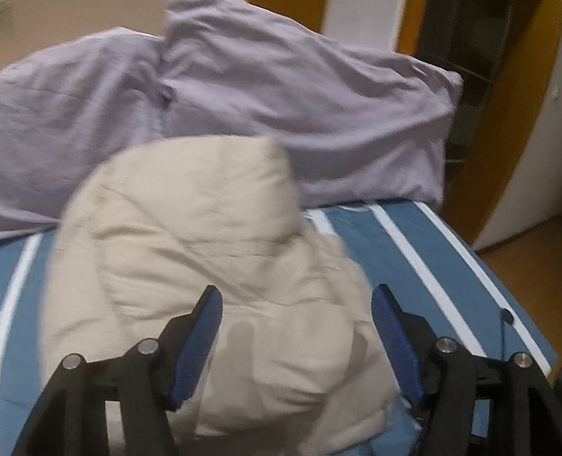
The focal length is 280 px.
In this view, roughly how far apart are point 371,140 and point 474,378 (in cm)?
47.8

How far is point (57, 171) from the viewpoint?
34.6cm

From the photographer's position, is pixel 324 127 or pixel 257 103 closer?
pixel 257 103

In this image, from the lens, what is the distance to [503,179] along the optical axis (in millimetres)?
1106

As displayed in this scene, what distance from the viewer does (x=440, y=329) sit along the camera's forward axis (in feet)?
1.07

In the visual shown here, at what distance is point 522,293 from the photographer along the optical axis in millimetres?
1328

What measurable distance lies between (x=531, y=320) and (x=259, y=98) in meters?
0.60

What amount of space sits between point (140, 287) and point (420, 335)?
0.14m

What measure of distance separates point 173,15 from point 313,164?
1.142 ft

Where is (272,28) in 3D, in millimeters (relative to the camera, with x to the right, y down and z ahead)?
(-17, -311, 364)

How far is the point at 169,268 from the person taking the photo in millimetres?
155

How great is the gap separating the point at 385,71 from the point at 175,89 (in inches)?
15.19

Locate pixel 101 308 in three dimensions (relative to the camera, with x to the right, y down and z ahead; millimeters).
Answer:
(-104, 47, 136)

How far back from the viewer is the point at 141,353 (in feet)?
0.23

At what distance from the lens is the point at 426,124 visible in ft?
1.72

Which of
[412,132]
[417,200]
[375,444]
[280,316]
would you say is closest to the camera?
[280,316]

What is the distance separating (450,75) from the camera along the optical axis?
53.3 centimetres

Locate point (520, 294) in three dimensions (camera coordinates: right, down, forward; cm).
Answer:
(154.7, 44.9, 132.1)

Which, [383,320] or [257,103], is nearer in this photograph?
[383,320]

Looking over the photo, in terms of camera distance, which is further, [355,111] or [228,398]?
[355,111]

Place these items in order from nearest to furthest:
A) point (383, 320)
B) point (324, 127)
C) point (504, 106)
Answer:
point (383, 320), point (324, 127), point (504, 106)

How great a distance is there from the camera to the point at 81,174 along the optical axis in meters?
0.37

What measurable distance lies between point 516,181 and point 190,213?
5.352 ft
